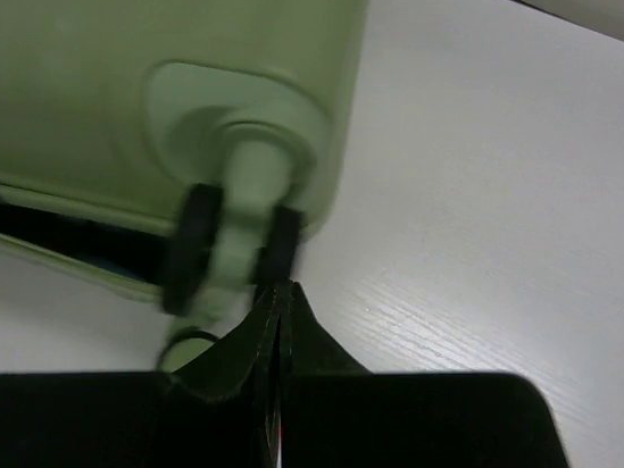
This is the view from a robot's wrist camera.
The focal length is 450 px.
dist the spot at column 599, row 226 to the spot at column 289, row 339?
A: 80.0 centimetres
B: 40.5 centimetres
B

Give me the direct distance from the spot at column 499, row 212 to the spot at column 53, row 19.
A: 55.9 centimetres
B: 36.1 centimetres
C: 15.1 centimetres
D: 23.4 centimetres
B

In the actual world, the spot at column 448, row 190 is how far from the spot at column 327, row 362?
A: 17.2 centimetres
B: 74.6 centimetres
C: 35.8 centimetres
C

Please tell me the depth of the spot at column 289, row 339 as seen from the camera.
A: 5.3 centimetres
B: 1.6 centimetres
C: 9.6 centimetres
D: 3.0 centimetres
C

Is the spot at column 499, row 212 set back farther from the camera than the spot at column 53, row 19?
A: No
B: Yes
B

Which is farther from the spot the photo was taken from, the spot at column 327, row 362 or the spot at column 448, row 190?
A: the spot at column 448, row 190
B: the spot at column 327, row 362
A

